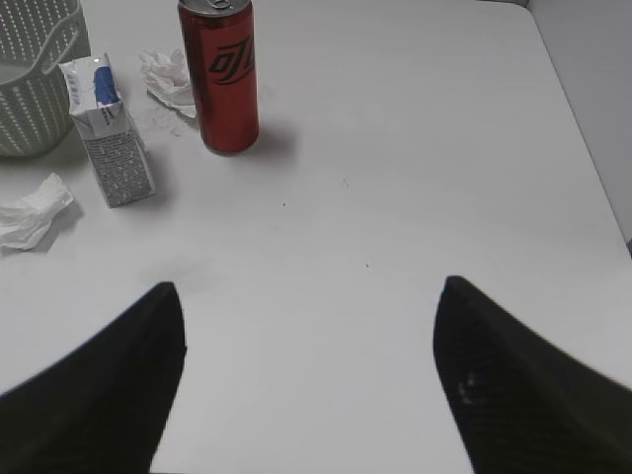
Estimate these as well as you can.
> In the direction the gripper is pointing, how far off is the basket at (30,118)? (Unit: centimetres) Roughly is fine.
Roughly 32 cm ahead of the tips.
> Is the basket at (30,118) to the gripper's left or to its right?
Looks like left.
